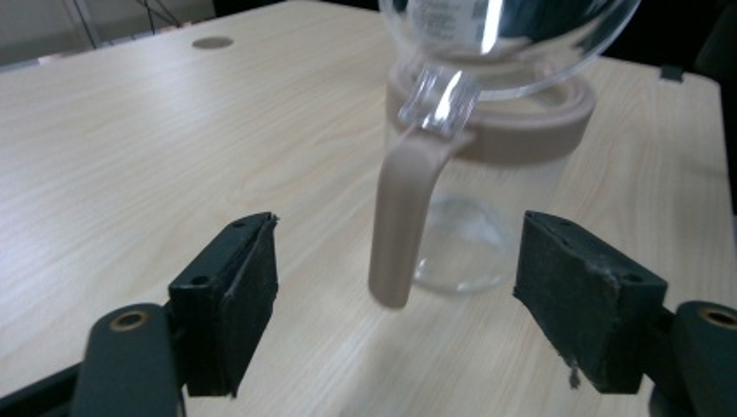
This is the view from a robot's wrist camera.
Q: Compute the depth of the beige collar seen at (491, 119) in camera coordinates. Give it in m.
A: 0.118 metres
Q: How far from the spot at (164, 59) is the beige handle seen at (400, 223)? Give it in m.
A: 0.417 metres
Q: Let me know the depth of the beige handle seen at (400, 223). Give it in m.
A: 0.120 metres
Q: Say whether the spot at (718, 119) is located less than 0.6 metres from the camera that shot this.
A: Yes
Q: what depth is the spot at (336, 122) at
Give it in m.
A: 0.318 metres
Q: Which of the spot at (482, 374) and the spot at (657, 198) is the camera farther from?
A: The spot at (657, 198)
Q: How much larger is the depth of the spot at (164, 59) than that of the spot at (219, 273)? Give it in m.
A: 0.349 metres
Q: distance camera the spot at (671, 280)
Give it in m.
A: 0.197 metres
